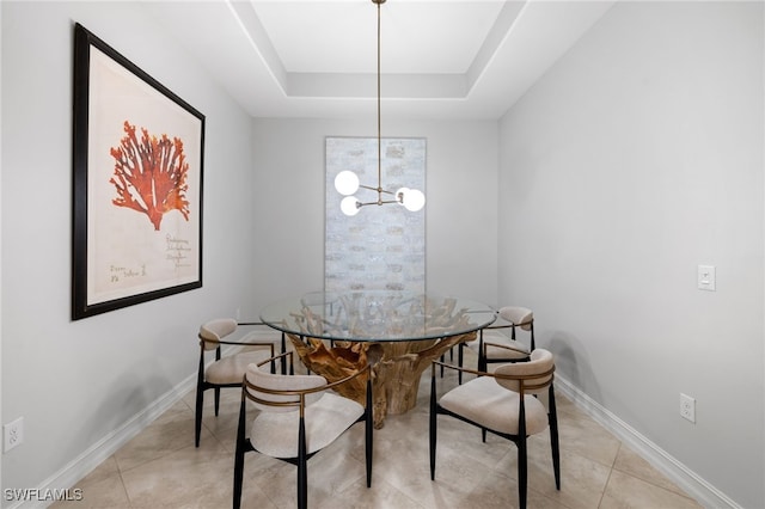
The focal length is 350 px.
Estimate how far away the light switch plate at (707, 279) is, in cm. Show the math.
Edges: (707, 264), (707, 291)
Actual span: about 12.0 cm
Span in the image = 291 - 264 = 27 px
Distance = focal length * actual span / span in the image = 350 * 12.0 / 27 = 155.6 cm
